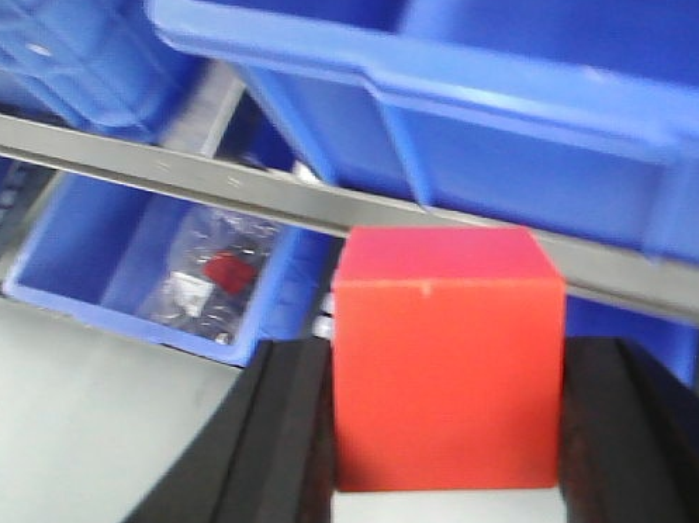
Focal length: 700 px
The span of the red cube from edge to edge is 34 millimetres.
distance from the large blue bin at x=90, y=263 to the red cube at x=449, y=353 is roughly 1091 millimetres
